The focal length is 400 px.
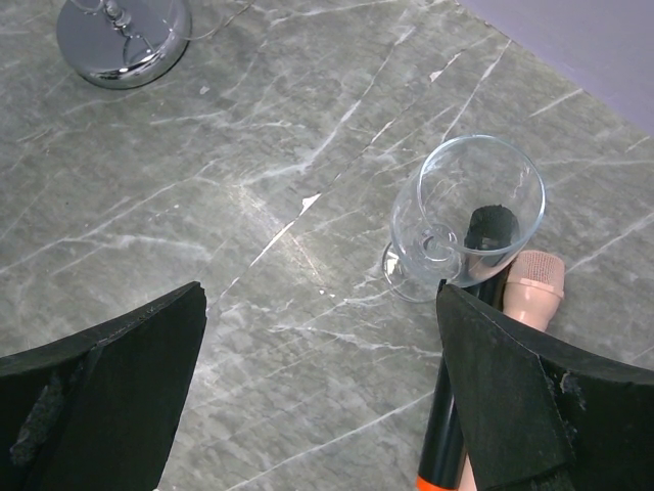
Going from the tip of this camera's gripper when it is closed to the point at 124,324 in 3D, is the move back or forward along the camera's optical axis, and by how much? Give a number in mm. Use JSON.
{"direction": "back", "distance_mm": 48}

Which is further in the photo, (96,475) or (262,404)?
(262,404)

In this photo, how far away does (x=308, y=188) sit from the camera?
16.10 inches

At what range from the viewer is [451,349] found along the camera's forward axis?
0.426ft

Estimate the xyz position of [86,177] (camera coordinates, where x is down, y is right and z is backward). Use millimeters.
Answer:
(-70, -264, -424)

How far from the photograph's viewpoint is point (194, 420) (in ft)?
1.190

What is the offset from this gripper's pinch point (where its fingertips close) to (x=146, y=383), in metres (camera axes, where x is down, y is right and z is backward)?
(0.018, -0.043, 0.046)

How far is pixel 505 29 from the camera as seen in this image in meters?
0.438

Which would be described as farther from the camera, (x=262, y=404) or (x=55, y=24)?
(x=55, y=24)

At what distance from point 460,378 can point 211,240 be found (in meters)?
0.327

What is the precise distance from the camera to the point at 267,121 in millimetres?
429

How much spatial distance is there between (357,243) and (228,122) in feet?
0.631

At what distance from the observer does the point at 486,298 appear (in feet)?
1.119

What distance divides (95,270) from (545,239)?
0.444 metres

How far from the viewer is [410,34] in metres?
0.445

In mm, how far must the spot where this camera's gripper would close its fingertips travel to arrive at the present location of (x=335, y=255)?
243

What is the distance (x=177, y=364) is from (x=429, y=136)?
36.0cm

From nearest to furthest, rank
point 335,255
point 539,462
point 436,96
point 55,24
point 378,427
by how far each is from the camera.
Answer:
point 539,462 → point 378,427 → point 335,255 → point 436,96 → point 55,24

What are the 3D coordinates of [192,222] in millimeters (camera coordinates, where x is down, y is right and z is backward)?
(-21, -144, -407)

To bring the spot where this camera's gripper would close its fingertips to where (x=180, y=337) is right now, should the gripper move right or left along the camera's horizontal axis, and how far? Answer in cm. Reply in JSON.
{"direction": "left", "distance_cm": 4.3}

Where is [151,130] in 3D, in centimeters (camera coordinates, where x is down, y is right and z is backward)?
(-12.2, -19.8, -43.3)

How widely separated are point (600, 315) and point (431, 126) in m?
0.243

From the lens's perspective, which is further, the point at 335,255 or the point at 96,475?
the point at 335,255

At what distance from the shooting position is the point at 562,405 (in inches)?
2.59

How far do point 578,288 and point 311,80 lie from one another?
1.125 feet

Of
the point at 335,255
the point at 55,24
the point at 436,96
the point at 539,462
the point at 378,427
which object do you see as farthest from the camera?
the point at 55,24

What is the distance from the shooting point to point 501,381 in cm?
9.0
